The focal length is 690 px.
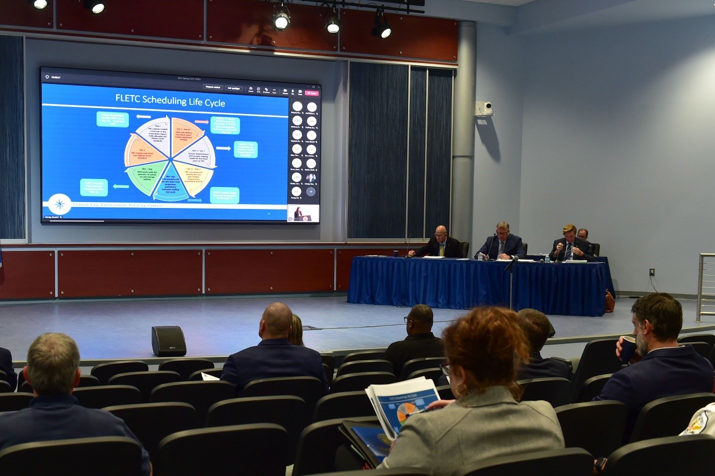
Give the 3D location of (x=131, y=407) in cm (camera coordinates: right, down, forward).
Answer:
(-70, 53, 214)

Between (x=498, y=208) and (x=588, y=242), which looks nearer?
(x=588, y=242)

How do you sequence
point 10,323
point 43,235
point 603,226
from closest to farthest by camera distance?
point 10,323
point 43,235
point 603,226

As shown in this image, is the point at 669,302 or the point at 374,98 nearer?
the point at 669,302

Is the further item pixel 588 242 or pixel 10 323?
pixel 588 242

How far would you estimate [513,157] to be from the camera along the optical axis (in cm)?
1123

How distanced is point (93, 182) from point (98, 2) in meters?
2.21

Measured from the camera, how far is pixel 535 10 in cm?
1068

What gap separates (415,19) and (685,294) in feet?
18.6

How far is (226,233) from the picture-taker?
965cm

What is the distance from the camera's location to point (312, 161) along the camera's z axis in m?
9.95

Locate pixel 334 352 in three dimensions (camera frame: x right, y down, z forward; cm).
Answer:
(-17, 84, 504)

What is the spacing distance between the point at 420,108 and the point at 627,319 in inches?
172

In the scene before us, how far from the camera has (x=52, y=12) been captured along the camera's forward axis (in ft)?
27.9

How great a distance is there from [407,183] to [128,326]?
4818 millimetres

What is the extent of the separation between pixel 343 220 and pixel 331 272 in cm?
78

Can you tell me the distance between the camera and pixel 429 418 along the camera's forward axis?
145 centimetres

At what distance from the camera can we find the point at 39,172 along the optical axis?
869 centimetres

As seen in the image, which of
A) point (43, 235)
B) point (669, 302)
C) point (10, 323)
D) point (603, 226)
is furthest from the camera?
point (603, 226)

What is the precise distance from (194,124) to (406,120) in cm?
309

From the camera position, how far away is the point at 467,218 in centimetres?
1071

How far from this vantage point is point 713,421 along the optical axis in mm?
1762

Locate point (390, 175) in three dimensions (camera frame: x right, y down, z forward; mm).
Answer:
(487, -933, 10234)
